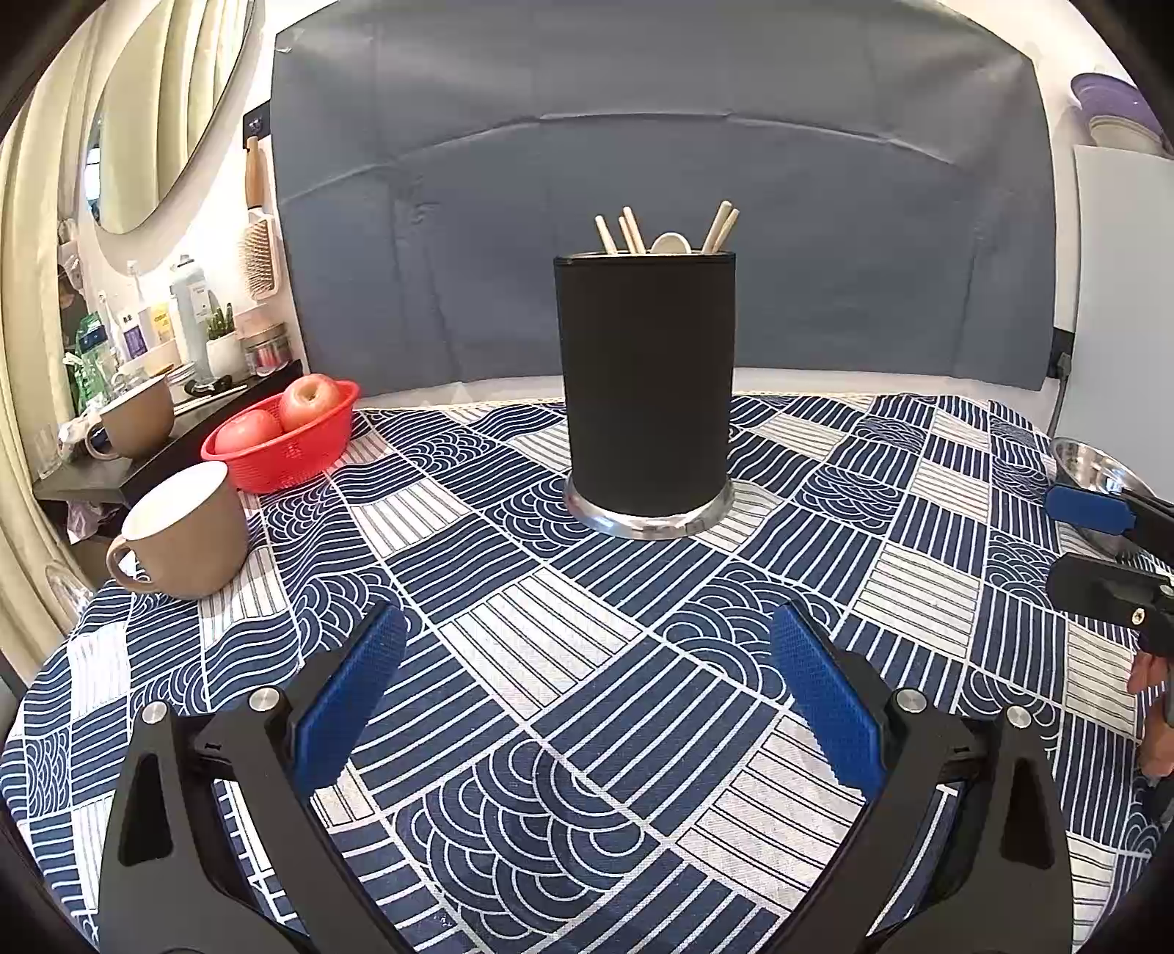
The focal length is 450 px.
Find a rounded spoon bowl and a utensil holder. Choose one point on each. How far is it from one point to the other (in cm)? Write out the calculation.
Rounded spoon bowl: pixel (670, 243), depth ≈ 26.4 cm
Utensil holder: pixel (646, 382), depth ≈ 22.9 cm
Difference across the image ≈ 10.7 cm
Depth difference = 26.4 − 22.9 = 3.5 cm
Straight-line distance = √(difference across the image² + depth difference²) = √(10.7² + 3.5²) = 11.3 cm
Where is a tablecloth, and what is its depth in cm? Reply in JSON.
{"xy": [514, 639], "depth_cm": 20.7}
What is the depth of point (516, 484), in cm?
33.3
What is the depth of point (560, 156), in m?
0.401
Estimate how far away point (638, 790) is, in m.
0.136
